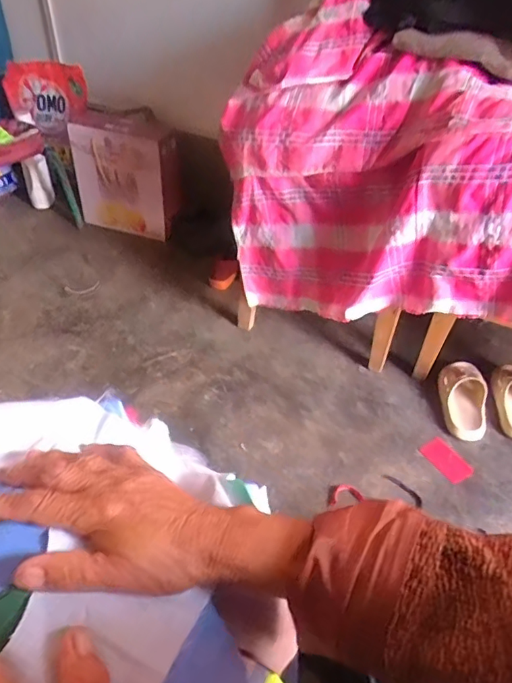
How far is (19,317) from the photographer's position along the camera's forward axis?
132.8 cm

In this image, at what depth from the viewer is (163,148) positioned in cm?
145.9

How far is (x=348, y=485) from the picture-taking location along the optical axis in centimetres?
98.5

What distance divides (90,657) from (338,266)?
89.5cm

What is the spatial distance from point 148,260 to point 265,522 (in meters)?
1.25

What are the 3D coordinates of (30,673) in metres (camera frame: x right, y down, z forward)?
(-0.117, 0.173, 0.266)

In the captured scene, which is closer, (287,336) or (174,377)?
(174,377)

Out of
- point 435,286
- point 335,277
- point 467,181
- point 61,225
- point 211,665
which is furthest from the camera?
point 61,225

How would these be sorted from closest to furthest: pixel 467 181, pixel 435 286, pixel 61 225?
pixel 467 181, pixel 435 286, pixel 61 225

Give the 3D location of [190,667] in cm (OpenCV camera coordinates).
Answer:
(-3.7, 18.6, 29.1)

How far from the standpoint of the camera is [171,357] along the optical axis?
120.6 cm

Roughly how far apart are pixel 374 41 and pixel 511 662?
0.97 m

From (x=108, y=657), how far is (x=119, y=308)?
113.7cm

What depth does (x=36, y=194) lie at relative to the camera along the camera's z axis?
1.68 m

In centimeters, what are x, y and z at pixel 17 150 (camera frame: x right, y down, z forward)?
(-62.8, -49.9, 140.8)

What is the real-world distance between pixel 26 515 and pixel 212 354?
3.064ft

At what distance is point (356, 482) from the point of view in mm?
994

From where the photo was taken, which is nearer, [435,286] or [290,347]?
[435,286]

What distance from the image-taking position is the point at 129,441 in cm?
41.2

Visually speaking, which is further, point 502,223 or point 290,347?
point 290,347

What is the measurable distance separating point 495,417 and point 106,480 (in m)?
1.03

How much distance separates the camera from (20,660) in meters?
0.27

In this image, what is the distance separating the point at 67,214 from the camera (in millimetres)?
1679
